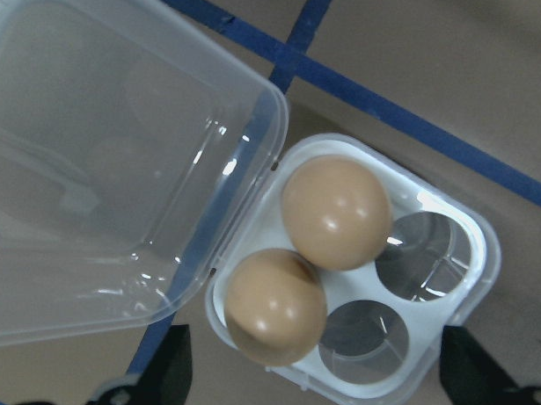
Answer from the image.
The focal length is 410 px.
In this picture, how far from the camera is the point at x=419, y=126? Round it. 19 cm
Camera-to-point at x=533, y=122 range? Round it. 19 cm
Find the real distance, not the image one, between the point at x=271, y=336 and the point at x=354, y=243. Round it. 5 cm
How do the point at x=354, y=243 and the point at x=392, y=109 compare, which is closer to the camera? the point at x=354, y=243
Between the point at x=131, y=248 and the point at x=271, y=336, what's closest to the camera? the point at x=271, y=336
Judge whether the point at x=215, y=187 lies more than 9 cm away from the camera. True or false? true
Calculate the distance from the point at x=131, y=248 to the point at x=215, y=187. Round it. 5 cm
